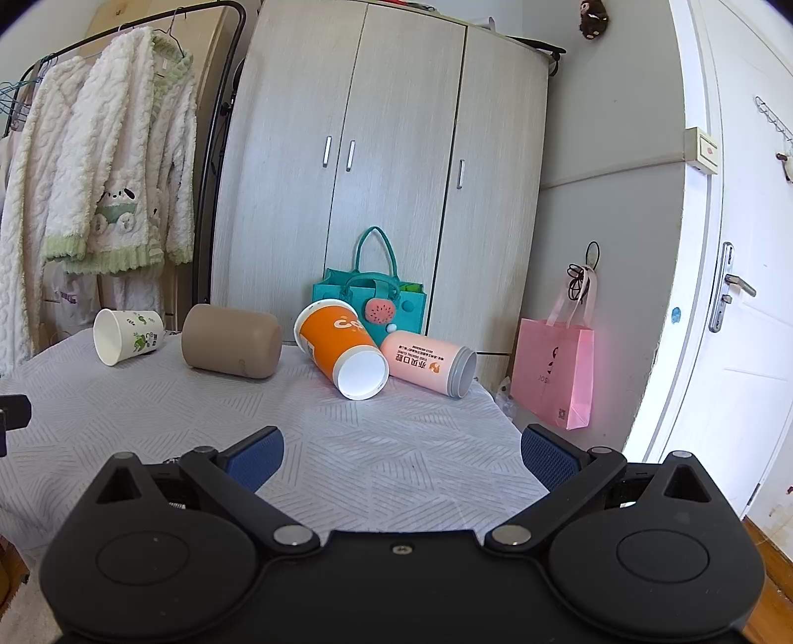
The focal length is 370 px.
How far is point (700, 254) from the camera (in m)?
0.601
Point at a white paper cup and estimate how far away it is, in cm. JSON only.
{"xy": [122, 334], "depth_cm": 33.1}
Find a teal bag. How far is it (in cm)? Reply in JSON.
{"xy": [384, 302], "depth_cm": 92.5}
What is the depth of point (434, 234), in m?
1.130
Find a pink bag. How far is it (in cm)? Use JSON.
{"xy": [554, 356], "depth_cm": 96.6}
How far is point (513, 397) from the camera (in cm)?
113.5
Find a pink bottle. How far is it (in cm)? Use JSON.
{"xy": [444, 367], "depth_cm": 41.4}
